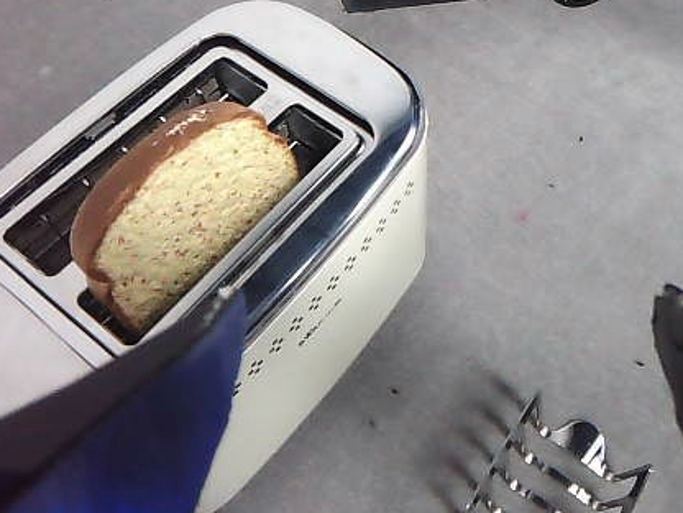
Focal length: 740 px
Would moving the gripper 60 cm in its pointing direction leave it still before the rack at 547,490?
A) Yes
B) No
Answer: B)
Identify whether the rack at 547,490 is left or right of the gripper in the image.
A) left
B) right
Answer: B)
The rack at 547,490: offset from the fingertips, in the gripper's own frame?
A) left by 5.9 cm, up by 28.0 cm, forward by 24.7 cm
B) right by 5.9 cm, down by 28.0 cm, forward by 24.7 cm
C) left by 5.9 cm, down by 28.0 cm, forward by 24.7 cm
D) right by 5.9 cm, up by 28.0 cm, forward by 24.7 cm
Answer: B)
